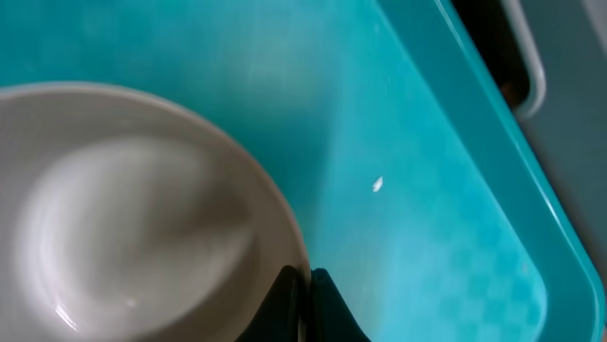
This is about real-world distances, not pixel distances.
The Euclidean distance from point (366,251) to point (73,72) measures 136mm.
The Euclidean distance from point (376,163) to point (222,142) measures 64mm.
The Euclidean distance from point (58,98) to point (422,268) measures 160mm.
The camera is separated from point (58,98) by 104mm.
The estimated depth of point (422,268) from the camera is 142mm.
